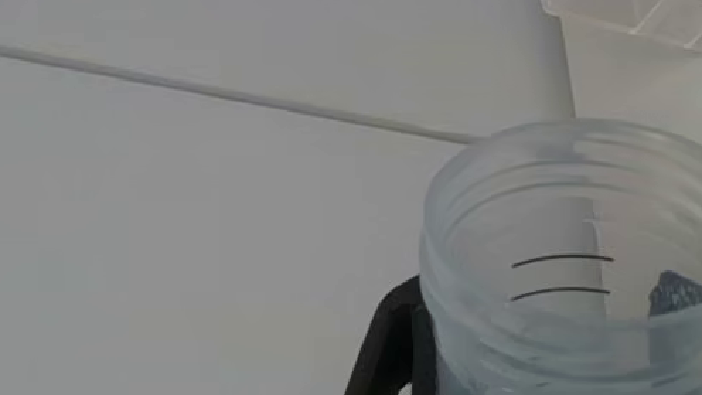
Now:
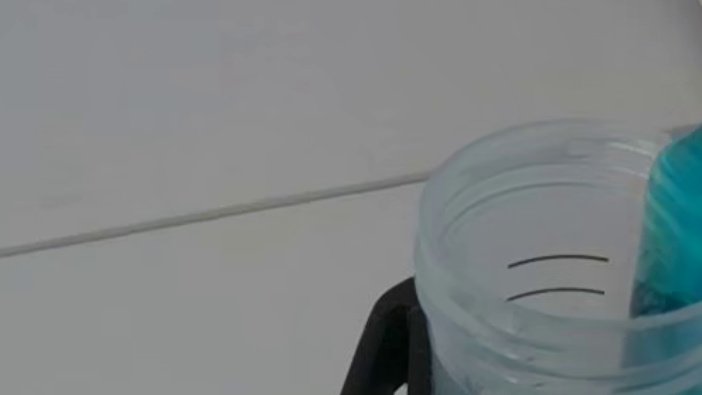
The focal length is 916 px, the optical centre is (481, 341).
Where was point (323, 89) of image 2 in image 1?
out of view
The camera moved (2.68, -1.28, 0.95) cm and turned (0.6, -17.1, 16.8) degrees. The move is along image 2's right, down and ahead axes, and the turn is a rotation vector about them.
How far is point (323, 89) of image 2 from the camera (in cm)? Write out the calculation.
Same point in image 1: out of view, so can't triangulate
Depth: about 39.9 cm
